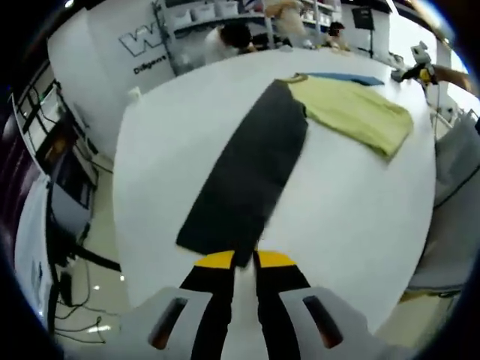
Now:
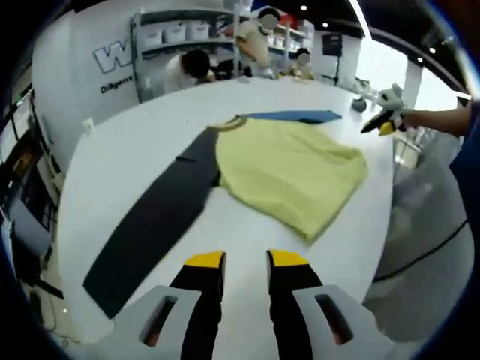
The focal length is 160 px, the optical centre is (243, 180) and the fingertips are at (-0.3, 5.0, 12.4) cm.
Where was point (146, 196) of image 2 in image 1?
[235, 138]
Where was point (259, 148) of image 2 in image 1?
[328, 96]
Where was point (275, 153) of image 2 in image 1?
[342, 100]
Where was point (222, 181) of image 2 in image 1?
[308, 113]
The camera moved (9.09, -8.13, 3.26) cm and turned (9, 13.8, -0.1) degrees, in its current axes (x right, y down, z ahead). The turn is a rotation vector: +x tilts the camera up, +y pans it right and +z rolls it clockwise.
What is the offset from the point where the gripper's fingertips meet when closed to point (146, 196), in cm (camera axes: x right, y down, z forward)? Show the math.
Match in image 1: (235, 138)
Lens distortion: too large to triangulate
Depth ≈ 24.4 cm
Right of the camera ≈ -17.2 cm
Down from the camera ≈ 2.8 cm
Offset = (right, down, depth) - fingertips = (-17.2, 2.8, 24.4) - (-0.3, 5.0, 12.4) = (-16.9, -2.2, 12.0) cm
Would closing now pinch that exact spot? no
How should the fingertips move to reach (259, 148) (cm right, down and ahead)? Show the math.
Match in image 1: (328, 96)
Lens distortion: too large to triangulate
Depth ≈ 35.3 cm
Right of the camera ≈ 3.6 cm
Down from the camera ≈ -7.4 cm
Offset = (right, down, depth) - fingertips = (3.6, -7.4, 35.3) - (-0.3, 5.0, 12.4) = (3.9, -12.4, 22.9) cm
Would closing now pinch that exact spot? no
